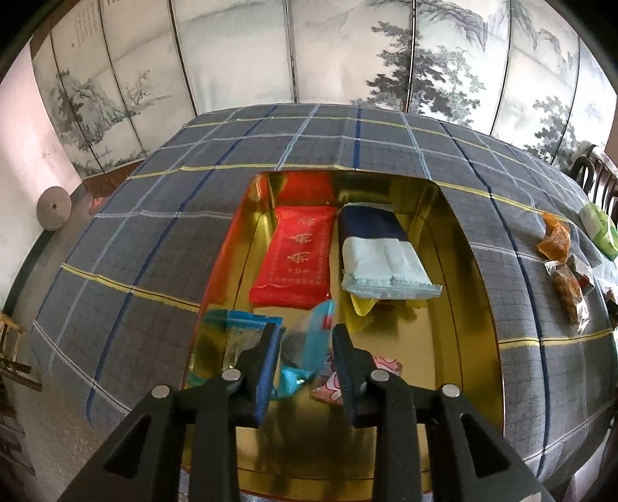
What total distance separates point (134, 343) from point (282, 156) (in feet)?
0.995

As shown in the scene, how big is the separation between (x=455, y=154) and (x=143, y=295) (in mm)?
509

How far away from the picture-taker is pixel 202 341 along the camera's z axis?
127 millimetres

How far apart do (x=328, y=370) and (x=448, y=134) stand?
52.9cm

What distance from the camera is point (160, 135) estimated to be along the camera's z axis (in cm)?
100.9

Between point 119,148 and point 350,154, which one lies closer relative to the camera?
point 350,154

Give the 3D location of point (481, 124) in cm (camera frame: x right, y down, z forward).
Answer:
(84.4, -68.1, 74.3)

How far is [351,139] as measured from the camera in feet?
1.146

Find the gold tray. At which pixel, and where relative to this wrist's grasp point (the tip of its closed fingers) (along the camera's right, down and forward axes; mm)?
(469, 309), offset (117, -5, 7)

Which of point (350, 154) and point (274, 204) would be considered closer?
point (274, 204)

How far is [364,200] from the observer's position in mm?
223

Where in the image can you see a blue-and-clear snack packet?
(309,343)

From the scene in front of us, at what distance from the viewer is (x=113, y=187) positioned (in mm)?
1331

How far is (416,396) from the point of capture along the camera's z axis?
0.067 metres

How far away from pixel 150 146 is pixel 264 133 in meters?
1.196

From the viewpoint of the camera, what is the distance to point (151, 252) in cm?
22.4

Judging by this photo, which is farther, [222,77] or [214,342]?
[222,77]

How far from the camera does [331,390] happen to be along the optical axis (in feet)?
0.395

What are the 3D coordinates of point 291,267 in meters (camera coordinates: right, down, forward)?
(-0.011, 0.000, 0.181)
